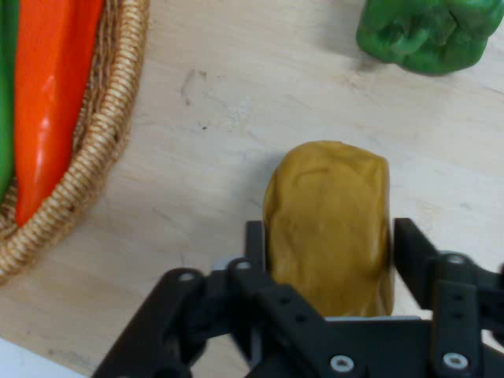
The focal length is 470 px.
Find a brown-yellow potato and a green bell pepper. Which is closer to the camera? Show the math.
Brown-yellow potato: pixel (329, 220), depth ≈ 18.2 cm
Green bell pepper: pixel (424, 31), depth ≈ 24.2 cm
Compare the depths: 18.2 < 24.2
Closer: brown-yellow potato
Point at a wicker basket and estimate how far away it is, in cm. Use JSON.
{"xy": [102, 127], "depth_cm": 18.7}
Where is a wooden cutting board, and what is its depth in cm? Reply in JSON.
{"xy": [236, 118], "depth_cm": 26.0}
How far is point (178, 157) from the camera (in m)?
0.253
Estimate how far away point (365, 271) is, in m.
0.174
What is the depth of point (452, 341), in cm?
9.9
